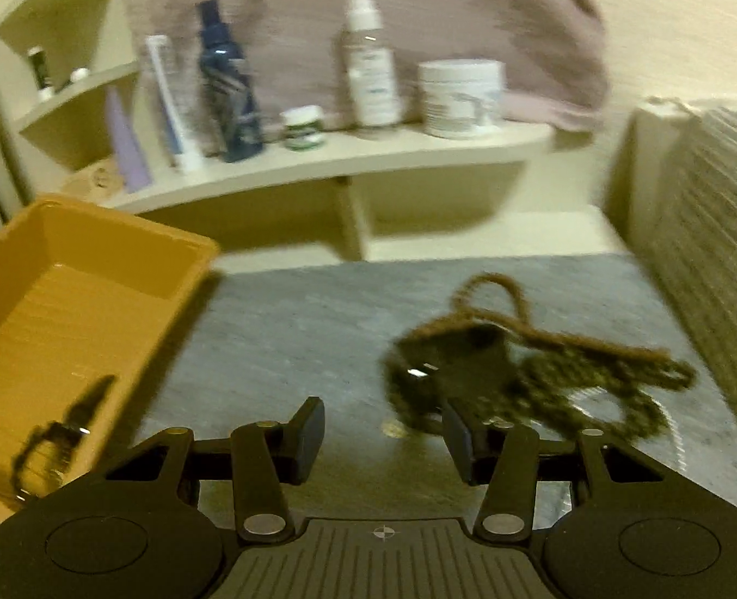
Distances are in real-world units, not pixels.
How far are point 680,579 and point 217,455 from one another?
0.09m

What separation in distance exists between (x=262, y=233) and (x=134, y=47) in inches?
9.95

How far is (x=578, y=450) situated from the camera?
0.245 feet

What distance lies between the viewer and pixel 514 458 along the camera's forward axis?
0.07m

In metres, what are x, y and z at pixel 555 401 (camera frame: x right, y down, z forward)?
(0.090, 0.049, 0.179)

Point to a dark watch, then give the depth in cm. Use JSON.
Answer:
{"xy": [62, 433], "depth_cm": 19.3}

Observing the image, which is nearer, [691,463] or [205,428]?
[691,463]

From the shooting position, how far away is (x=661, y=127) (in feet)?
0.91

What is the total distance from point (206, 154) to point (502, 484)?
0.38 m

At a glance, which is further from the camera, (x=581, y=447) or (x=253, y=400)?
(x=253, y=400)

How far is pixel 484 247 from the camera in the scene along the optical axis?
33.9cm

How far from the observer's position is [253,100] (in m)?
0.31

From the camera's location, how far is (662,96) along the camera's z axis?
299 mm

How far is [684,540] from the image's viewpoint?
1.59 inches

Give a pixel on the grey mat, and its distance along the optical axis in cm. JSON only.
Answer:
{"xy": [303, 336], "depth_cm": 27.8}

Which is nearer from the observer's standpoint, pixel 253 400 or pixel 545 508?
pixel 545 508

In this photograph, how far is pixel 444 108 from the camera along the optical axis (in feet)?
0.87

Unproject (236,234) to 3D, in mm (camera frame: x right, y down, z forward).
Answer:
(-144, -71, 427)

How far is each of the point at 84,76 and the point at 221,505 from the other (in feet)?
1.26
